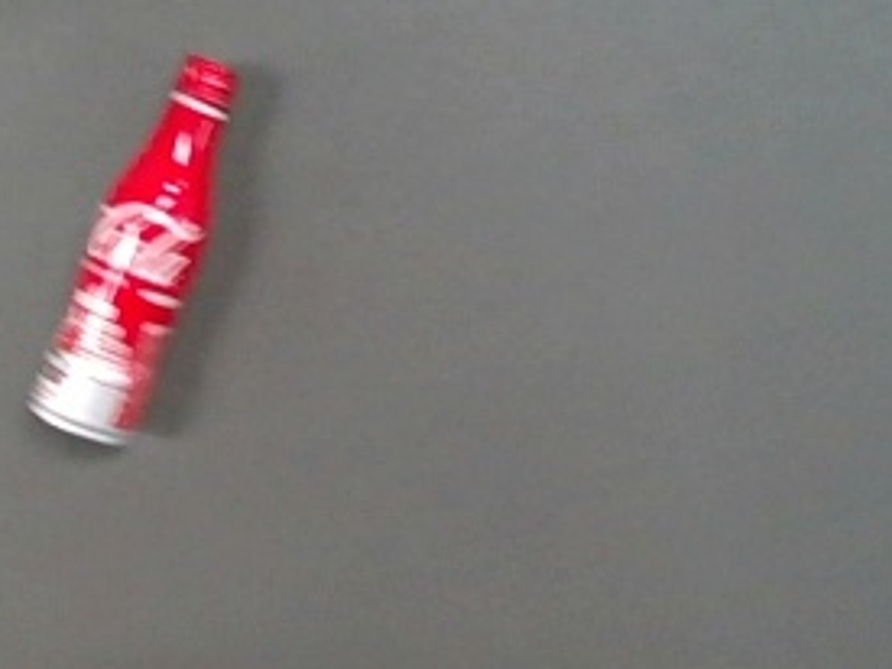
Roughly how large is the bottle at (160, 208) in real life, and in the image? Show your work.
True span ≈ 18.7 cm
Edge pixels: (76, 435), (214, 63)
Apparent span = sqrt((214 - 76)^2 + (435 - 63)^2) = 397 px
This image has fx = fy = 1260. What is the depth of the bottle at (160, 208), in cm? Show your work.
Depth = focal length * true span / apparent span = 1260 * 18.7 / 397 = 59.4 cm
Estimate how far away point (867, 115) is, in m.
0.611
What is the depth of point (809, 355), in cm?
64.0
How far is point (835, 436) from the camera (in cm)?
64.9
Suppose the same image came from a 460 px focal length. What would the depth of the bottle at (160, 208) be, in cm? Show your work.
Depth = focal length * true span / apparent span = 460 * 18.7 / 397 = 21.7 cm
